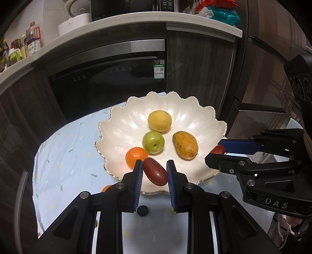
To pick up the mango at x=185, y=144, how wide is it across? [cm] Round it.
5 centimetres
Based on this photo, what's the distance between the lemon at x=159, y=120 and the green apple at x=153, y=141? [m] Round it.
0.06 metres
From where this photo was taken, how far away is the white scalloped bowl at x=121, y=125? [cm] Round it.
30 centimetres
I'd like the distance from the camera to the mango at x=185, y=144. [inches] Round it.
9 inches
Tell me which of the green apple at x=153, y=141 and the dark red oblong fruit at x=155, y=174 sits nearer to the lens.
the dark red oblong fruit
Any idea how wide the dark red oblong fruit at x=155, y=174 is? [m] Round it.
0.02 metres
